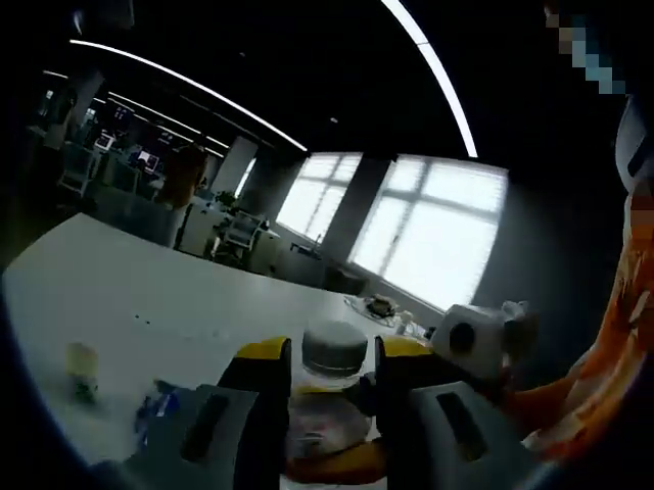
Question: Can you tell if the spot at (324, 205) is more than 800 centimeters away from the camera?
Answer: Nope.

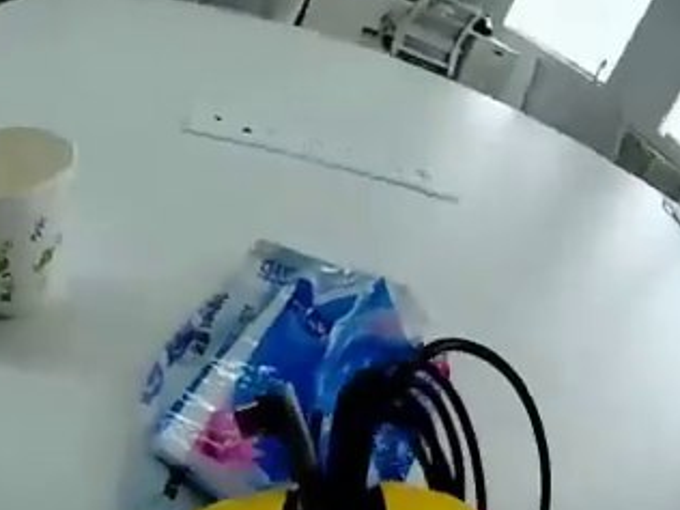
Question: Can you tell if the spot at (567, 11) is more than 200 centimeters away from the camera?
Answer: Yep.

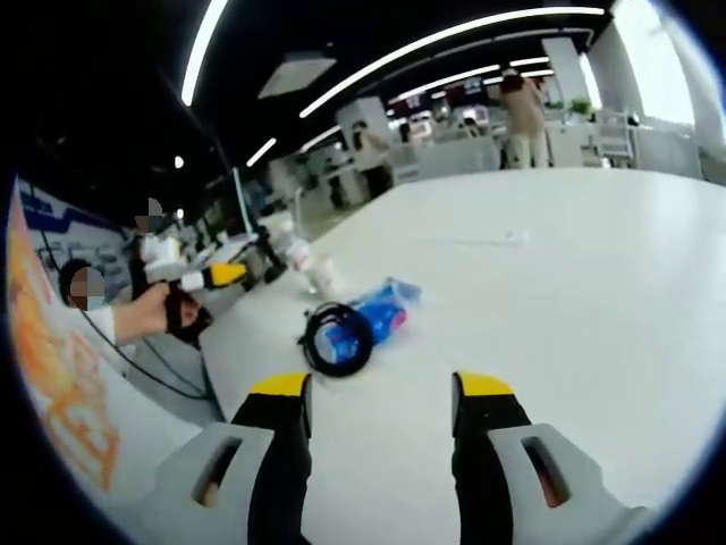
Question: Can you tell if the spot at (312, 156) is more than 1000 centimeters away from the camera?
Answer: Nope.

